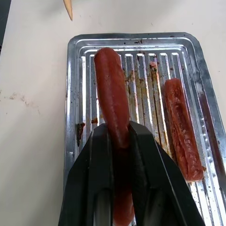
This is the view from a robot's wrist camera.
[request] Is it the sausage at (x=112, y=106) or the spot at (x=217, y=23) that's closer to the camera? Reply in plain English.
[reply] The sausage at (x=112, y=106).
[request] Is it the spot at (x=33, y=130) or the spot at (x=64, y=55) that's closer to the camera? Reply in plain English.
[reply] The spot at (x=33, y=130).
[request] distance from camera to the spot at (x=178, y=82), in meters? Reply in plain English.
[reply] I'd say 0.182 meters.
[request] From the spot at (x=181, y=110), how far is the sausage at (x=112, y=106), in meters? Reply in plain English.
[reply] I'd say 0.106 meters.
